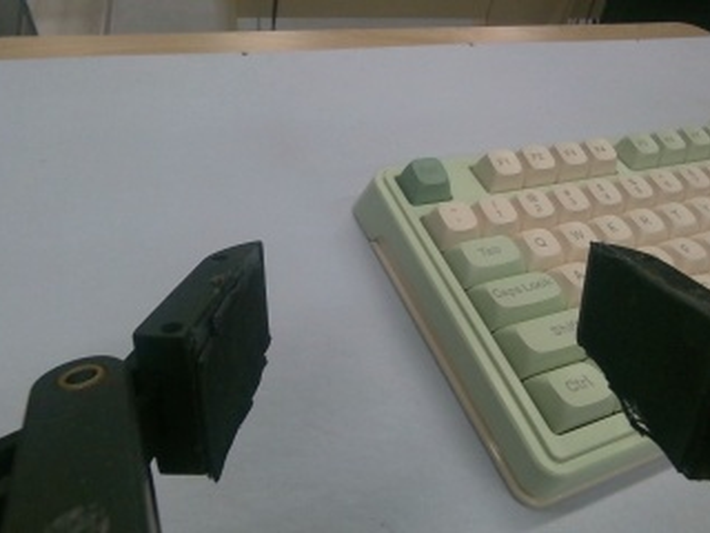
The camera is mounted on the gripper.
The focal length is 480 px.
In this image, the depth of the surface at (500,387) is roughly 15 cm.
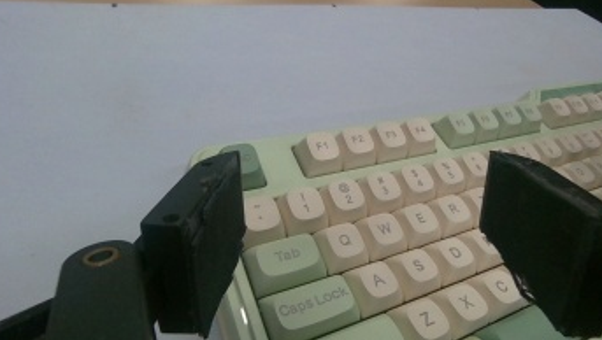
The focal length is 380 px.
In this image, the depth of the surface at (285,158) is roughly 17 cm.
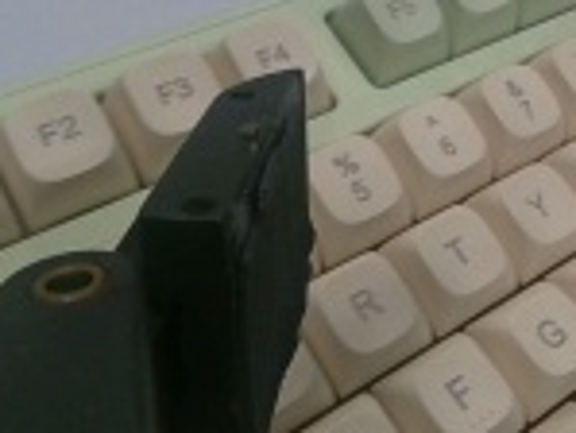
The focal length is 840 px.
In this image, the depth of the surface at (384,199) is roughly 14 cm.
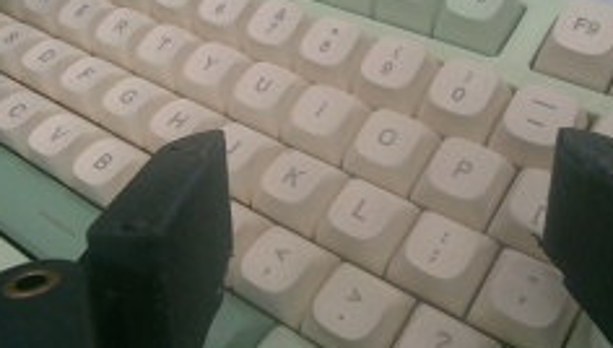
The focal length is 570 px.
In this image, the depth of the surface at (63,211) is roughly 14 cm.
